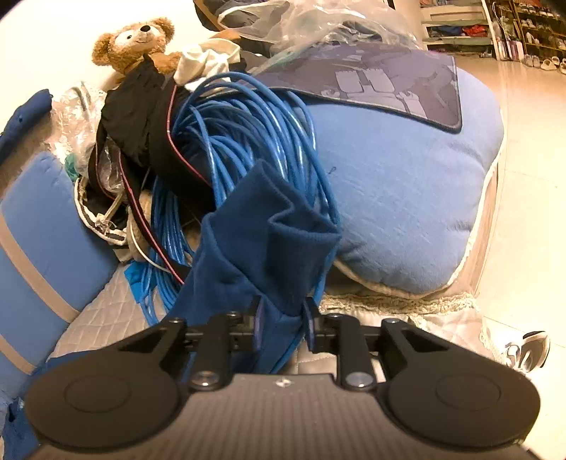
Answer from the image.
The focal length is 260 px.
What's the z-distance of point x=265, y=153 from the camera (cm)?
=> 19.4 centimetres
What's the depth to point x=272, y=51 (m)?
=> 0.487 metres
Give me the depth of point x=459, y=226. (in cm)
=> 17.0 centimetres
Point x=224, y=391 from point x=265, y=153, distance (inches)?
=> 6.8 inches
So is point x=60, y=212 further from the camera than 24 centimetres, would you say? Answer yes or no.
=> yes
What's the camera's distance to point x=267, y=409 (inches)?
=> 1.8 inches
